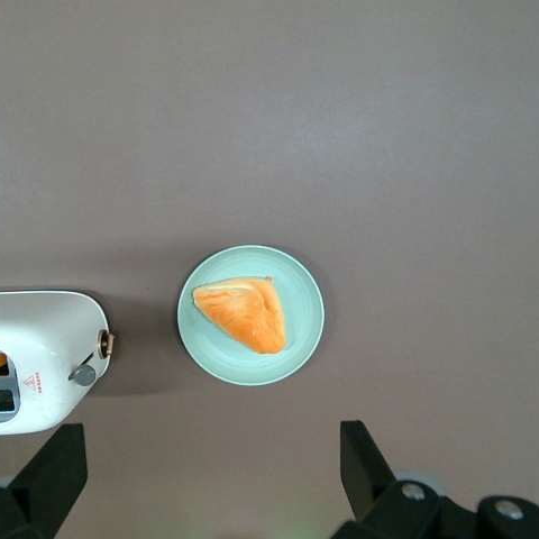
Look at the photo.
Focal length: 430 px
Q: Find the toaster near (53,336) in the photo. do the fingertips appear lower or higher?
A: lower
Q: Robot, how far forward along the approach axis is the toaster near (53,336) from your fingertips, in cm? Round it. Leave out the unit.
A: 31
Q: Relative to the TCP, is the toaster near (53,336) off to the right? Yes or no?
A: no
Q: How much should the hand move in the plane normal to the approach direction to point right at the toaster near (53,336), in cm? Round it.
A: left by 20, down by 6
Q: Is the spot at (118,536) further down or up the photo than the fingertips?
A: down
